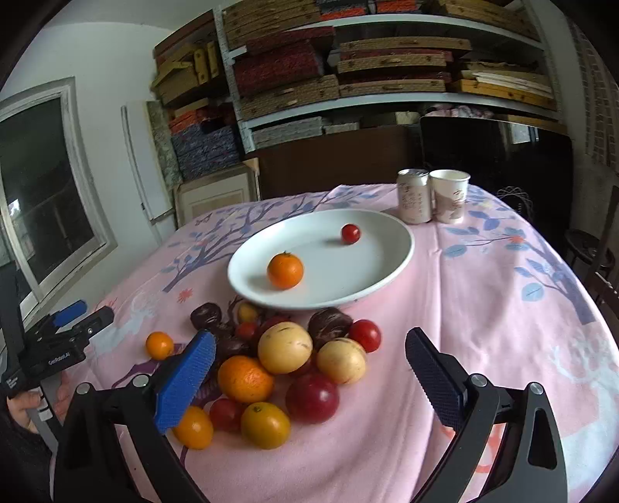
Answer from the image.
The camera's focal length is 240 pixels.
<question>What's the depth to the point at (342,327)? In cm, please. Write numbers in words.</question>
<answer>Twenty-one centimetres.</answer>
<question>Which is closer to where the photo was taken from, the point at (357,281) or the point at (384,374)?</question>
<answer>The point at (384,374).</answer>
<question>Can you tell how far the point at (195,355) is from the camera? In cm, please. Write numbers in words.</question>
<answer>Nine centimetres.</answer>
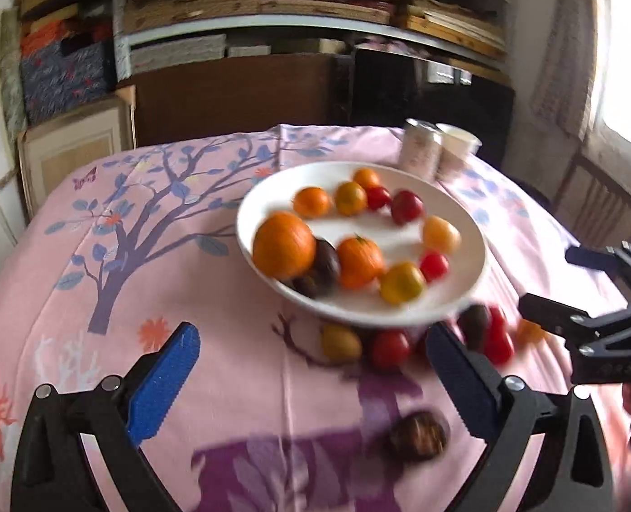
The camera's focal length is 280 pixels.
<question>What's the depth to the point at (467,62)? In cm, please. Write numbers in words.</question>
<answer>One hundred centimetres.</answer>
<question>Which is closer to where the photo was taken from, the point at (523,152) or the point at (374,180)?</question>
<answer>The point at (374,180).</answer>
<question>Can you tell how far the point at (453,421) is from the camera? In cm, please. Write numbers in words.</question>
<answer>Sixteen centimetres.</answer>
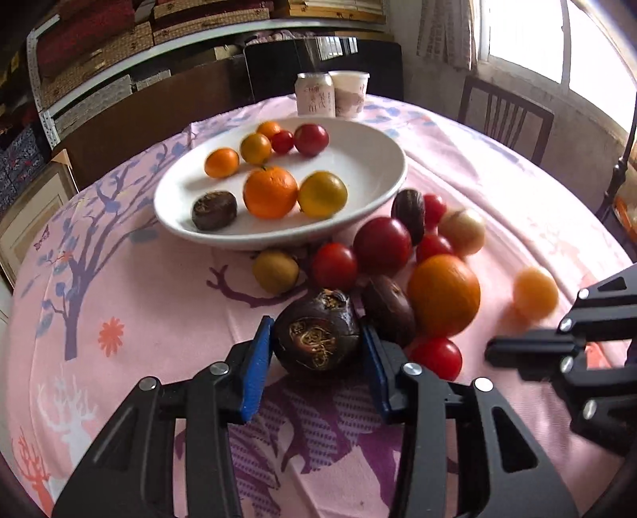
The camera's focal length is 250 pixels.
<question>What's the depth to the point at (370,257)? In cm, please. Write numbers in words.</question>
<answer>Fifteen centimetres.</answer>
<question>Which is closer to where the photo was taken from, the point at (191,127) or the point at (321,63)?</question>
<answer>The point at (191,127).</answer>
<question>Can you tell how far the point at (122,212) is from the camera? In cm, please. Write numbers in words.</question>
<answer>Twenty-five centimetres.</answer>
